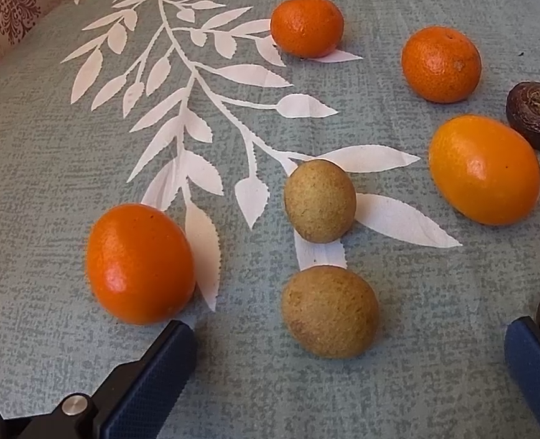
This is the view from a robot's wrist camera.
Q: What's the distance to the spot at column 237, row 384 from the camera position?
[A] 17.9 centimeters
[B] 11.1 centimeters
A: [B]
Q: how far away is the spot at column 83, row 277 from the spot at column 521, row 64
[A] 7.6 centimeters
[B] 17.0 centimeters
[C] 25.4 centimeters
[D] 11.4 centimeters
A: [C]
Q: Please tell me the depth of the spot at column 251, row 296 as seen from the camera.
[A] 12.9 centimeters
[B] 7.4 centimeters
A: [A]
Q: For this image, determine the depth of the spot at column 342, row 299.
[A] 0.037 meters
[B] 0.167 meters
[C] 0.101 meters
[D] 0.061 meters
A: [C]
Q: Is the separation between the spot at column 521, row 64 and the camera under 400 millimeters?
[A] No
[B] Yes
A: [B]
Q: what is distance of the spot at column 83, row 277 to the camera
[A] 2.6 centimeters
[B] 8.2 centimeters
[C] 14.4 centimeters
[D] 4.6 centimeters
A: [C]
